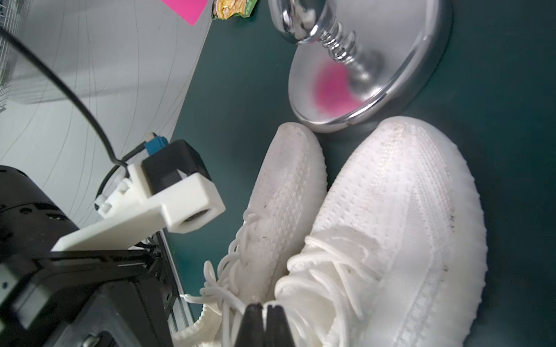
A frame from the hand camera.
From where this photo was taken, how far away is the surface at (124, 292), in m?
0.115m.

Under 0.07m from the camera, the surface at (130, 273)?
No.

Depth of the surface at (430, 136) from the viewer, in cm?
15.4cm.

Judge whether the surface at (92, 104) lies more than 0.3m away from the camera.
Yes.

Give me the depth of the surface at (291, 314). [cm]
13.3cm.

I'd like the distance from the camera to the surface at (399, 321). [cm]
13.0cm.

